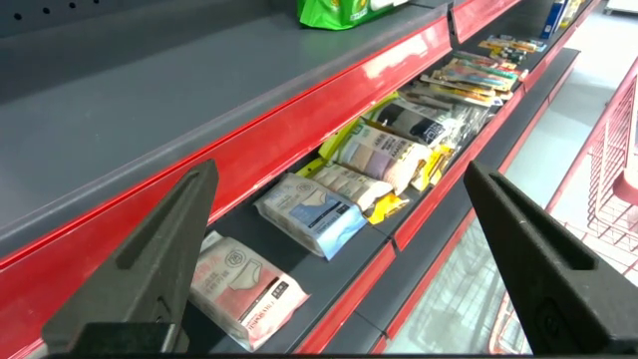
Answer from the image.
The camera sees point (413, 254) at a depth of 107 cm.
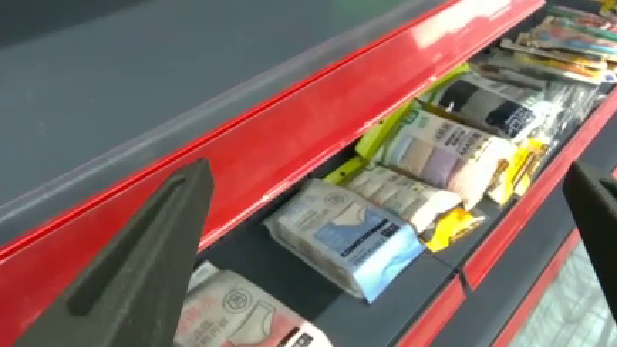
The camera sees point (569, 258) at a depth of 122 cm.
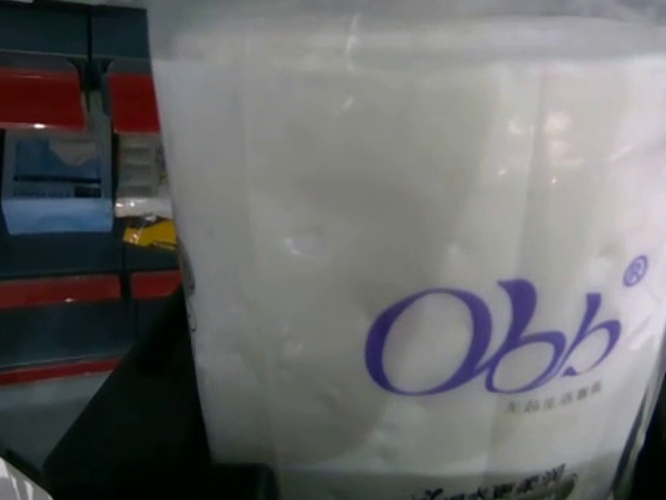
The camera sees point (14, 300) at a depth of 66 cm.
